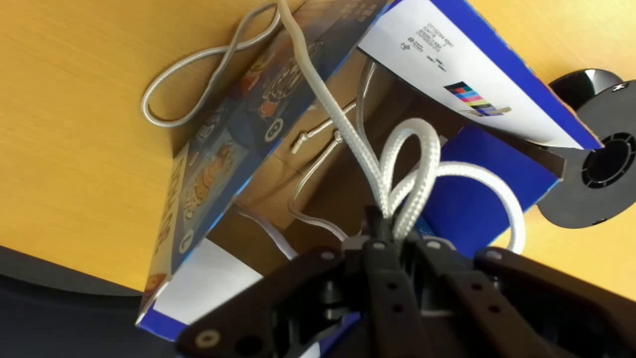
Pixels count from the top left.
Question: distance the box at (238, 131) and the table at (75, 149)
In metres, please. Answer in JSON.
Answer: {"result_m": 0.250}

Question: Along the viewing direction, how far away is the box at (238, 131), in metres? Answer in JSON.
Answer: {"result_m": 0.239}

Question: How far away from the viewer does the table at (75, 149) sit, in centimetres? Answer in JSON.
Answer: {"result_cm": 38.4}

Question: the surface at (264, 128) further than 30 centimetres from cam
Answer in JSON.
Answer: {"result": false}

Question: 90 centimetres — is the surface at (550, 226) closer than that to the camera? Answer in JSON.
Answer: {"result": true}

